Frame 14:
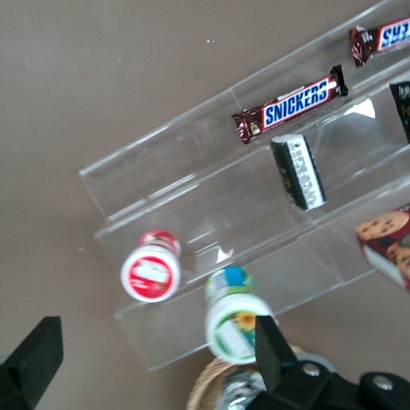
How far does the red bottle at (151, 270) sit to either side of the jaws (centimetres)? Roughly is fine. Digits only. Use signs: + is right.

-2

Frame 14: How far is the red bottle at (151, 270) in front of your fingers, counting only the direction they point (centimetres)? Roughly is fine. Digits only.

16

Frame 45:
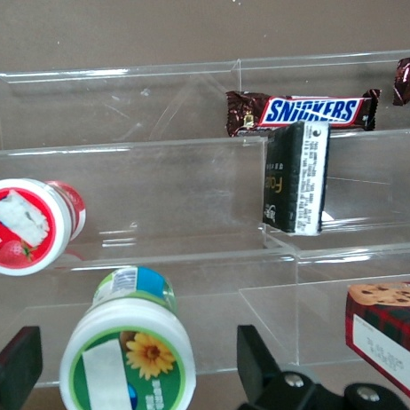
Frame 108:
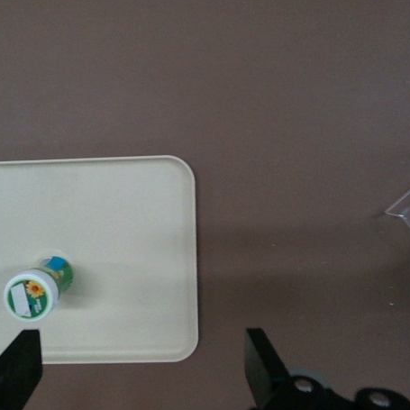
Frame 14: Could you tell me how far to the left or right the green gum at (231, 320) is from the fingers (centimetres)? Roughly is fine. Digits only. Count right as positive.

5

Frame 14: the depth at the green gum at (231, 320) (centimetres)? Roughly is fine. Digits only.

26

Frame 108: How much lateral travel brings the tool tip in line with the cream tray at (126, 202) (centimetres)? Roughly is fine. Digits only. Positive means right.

-4

